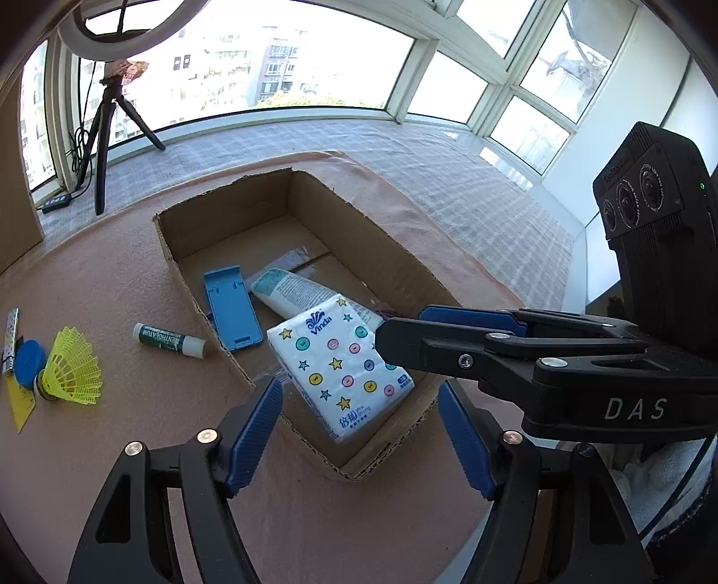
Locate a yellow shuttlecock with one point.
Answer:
(72, 373)

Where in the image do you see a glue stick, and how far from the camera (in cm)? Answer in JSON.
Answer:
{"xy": [168, 340], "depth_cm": 18.0}

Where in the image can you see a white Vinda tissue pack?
[337,364]

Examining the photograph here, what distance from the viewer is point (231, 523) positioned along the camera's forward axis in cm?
4.3

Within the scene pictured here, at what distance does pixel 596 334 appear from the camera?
95 millimetres

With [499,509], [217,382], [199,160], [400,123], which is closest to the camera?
[499,509]

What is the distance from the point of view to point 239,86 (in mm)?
400

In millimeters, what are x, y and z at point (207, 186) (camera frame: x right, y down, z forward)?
(-212, -165, 313)

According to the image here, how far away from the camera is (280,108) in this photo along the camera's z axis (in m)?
0.52

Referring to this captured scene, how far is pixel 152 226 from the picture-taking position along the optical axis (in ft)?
0.82

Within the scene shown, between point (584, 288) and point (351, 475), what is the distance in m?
0.72

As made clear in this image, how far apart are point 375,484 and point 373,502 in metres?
0.01

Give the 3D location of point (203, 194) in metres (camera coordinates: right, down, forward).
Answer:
(-0.145, -0.104, 0.212)

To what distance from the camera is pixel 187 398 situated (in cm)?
17.5

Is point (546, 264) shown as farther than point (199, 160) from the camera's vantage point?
Yes

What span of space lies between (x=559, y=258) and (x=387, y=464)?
25.85 inches

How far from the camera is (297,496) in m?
0.16

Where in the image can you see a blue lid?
(29, 362)

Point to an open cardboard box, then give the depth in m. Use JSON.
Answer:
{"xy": [368, 252], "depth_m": 0.271}

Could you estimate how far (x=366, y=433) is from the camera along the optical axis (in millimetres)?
202

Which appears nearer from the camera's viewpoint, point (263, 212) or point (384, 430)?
point (384, 430)

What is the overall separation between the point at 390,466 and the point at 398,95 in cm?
94.1
